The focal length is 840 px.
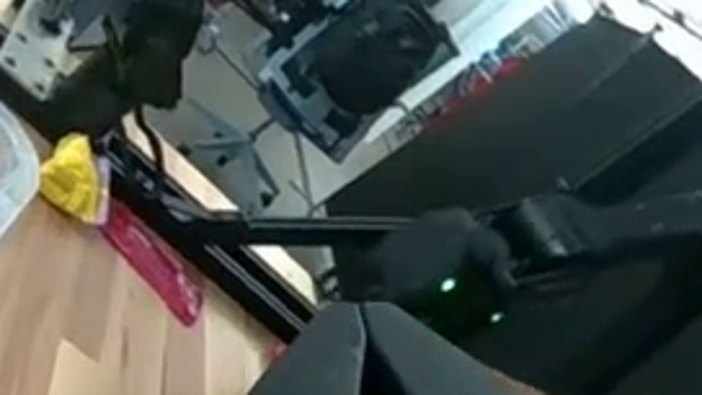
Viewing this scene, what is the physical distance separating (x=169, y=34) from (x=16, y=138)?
0.328 meters

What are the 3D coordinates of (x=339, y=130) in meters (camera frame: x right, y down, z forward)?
(-0.055, -0.279, 3.491)

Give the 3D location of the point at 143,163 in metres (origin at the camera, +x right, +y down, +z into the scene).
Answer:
(-0.186, -0.030, 0.735)

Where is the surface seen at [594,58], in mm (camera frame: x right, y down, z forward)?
(1011, -582, 3568)

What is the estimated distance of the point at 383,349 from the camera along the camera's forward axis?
0.089m

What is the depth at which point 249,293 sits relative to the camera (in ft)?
2.572

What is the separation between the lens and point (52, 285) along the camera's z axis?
1.788ft

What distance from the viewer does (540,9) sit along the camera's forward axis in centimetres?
467.7

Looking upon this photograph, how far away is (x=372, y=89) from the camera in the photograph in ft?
11.110

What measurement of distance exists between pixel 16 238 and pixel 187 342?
16.7cm

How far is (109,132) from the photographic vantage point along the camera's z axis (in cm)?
69.5

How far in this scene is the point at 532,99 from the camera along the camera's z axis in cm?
361.8

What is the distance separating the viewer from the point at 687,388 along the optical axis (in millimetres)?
2378

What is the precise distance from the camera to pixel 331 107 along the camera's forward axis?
3.429 meters
